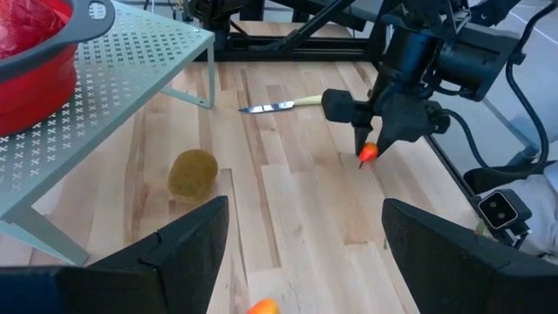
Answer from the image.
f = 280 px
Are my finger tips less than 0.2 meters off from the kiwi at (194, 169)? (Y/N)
N
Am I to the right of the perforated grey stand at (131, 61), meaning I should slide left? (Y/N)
Y
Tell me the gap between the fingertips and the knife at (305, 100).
44.2 centimeters
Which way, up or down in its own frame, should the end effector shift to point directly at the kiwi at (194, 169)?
down
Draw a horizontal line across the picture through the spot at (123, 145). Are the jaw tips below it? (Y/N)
Y
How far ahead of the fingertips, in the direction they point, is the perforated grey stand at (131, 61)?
24.9 centimeters
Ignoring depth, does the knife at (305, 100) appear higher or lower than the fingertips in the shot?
higher
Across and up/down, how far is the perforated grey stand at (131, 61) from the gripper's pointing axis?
left by 18.7 centimeters, then up by 5.1 centimeters
